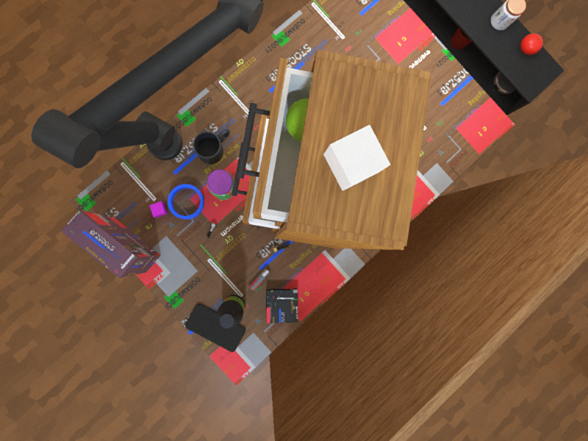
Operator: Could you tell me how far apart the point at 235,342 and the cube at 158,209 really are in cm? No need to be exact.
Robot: ~40 cm.
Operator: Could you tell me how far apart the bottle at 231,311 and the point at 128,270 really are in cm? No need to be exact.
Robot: ~24 cm.
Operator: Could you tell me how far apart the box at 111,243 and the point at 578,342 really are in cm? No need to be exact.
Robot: ~216 cm.
